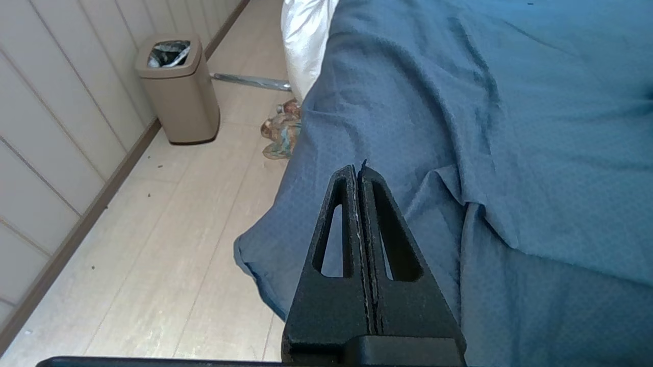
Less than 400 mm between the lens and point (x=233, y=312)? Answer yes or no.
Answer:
no
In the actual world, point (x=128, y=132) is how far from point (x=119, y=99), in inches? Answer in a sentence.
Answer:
The direct distance between point (x=128, y=132) and point (x=119, y=99) works out to 5.1 in.
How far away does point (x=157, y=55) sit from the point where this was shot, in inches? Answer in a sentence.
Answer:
Point (x=157, y=55) is at a depth of 44.5 in.
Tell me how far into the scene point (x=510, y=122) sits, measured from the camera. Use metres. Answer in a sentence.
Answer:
The z-distance from the camera to point (x=510, y=122) is 0.353 m.
